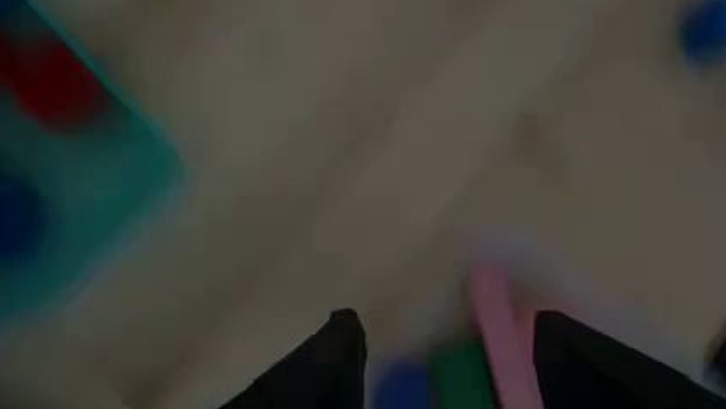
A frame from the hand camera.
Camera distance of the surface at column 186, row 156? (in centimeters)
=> 28.1 cm
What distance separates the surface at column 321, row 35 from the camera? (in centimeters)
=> 28.4 cm
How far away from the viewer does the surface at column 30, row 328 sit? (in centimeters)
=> 27.7 cm
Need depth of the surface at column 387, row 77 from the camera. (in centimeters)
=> 28.2 cm
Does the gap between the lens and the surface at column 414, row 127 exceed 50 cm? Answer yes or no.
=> No
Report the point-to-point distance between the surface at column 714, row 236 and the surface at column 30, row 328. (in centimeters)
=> 34.3 cm
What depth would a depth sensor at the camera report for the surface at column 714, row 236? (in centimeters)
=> 27.4 cm
